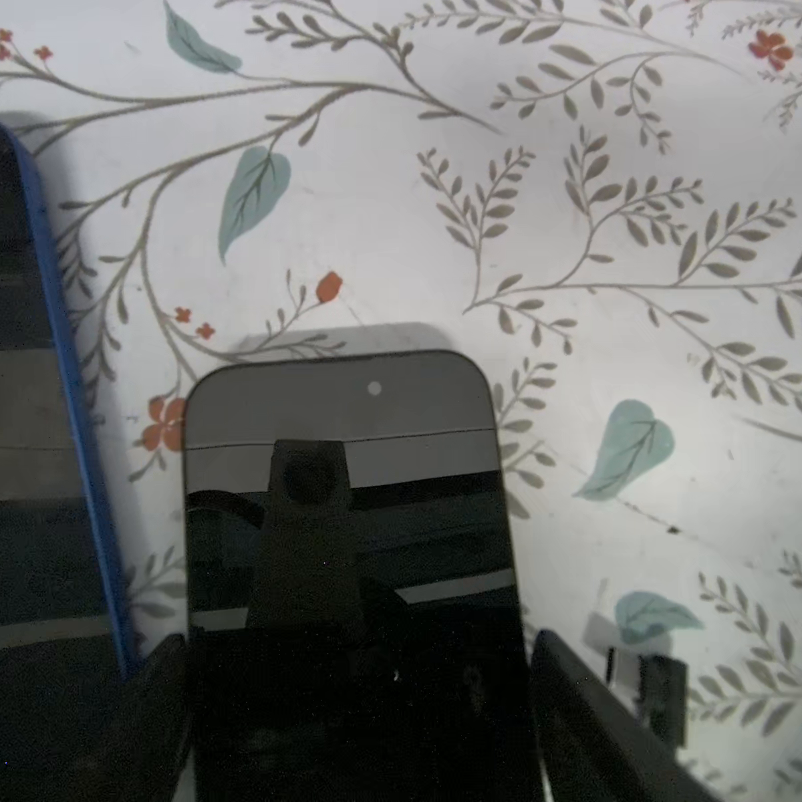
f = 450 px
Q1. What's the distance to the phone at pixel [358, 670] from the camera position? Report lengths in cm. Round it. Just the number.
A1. 9

